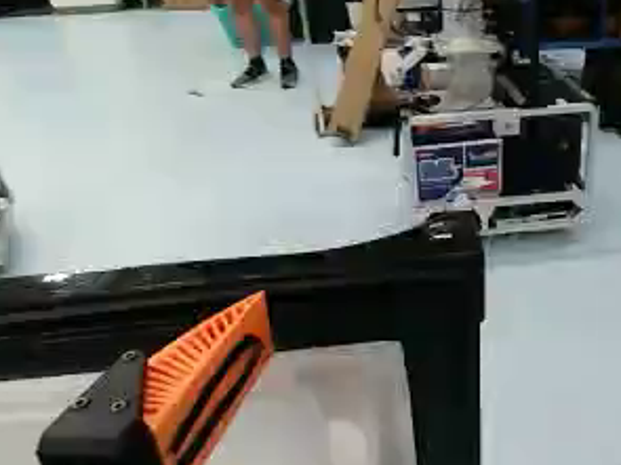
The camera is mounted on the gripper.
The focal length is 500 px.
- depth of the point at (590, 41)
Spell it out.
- one hundred ninety-six centimetres
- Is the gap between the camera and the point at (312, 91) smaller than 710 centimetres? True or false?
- true
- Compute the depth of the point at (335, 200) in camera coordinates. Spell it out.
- one hundred ninety-three centimetres
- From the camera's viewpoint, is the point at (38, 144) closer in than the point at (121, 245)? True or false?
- false
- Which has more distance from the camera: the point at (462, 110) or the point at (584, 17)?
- the point at (584, 17)
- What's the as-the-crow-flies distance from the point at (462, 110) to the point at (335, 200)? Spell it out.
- sixty-seven centimetres
